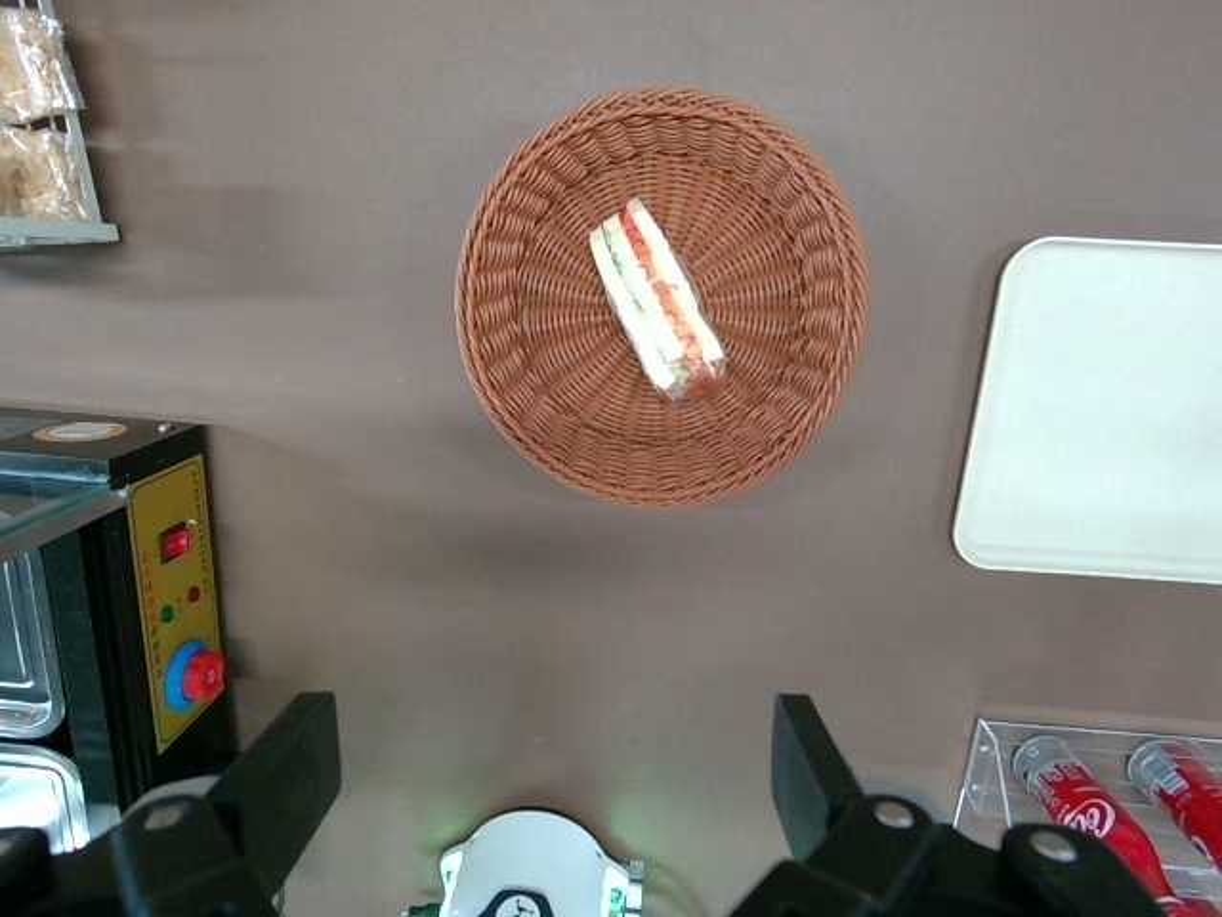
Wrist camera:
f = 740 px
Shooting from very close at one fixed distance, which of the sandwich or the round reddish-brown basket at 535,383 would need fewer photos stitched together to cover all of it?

the sandwich

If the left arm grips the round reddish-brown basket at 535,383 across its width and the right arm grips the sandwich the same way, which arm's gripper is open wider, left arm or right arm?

left arm

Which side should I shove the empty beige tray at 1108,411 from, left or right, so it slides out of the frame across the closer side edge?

left

